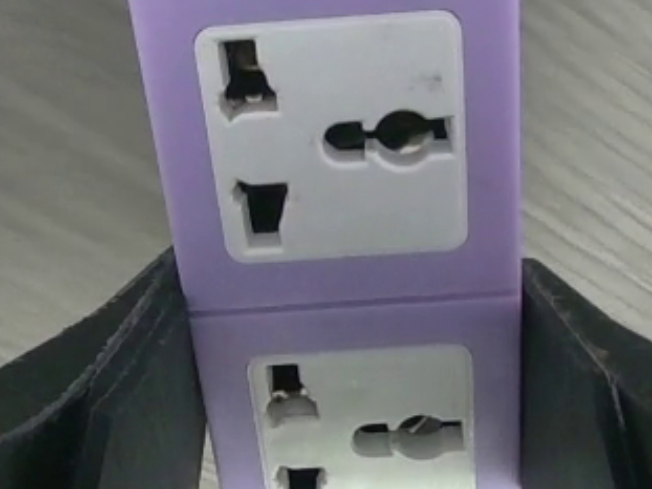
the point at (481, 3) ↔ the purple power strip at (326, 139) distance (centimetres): 2.7
